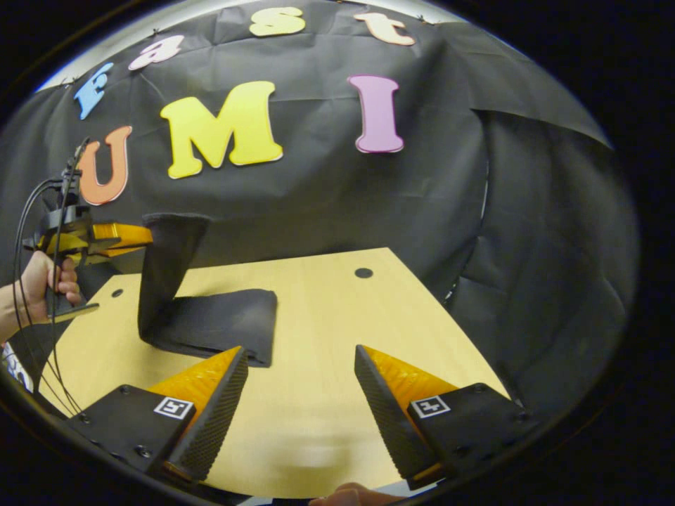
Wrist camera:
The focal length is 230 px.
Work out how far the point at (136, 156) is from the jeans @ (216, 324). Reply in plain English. From the point at (136, 156) to the jeans @ (216, 324) it is 658 millimetres.
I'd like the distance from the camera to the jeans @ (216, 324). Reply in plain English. From the lens, the jeans @ (216, 324) are about 399 millimetres away.
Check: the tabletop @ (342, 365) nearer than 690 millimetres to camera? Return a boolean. true
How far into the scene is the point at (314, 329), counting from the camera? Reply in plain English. The z-distance from the camera to the point at (314, 329) is 445 millimetres.
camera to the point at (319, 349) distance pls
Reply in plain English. The distance from the camera to the point at (319, 349) comes out to 393 millimetres.
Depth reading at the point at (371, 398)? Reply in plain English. The distance from the camera to the point at (371, 398) is 103 millimetres.
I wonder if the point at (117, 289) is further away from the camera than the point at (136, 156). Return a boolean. true
